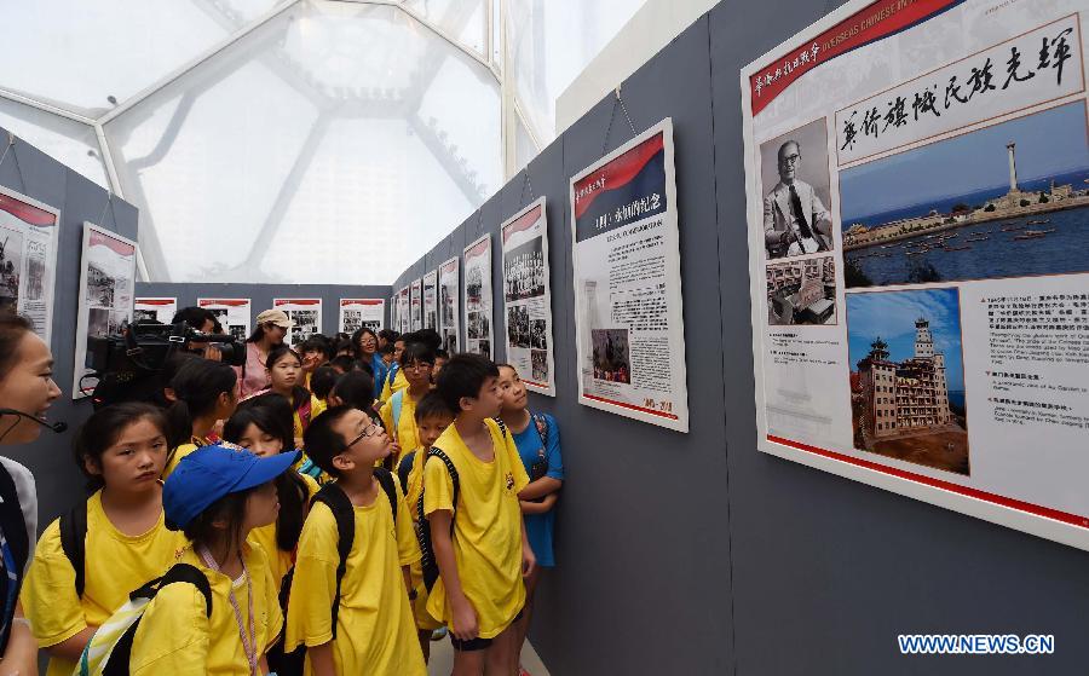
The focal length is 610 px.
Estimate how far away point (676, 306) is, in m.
1.38
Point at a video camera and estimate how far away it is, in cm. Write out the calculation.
Location: (148, 358)
Edge pixels: (88, 375), (232, 336)
Apparent span = √((232 - 88)² + (375 - 336)²) = 149 px
Physical span ≈ 53.5 cm
Depth = focal length × physical span / apparent span = 610 × 53.5 / 149 = 219.0 cm
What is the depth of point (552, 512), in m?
2.08
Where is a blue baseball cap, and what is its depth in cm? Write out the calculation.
Location: (215, 479)
Edge pixels: (162, 501), (298, 451)
Apparent span = √((298 - 162)² + (501 - 451)²) = 145 px
Physical span ≈ 26.7 cm
Depth = focal length × physical span / apparent span = 610 × 26.7 / 145 = 112.3 cm
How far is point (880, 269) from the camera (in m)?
0.95
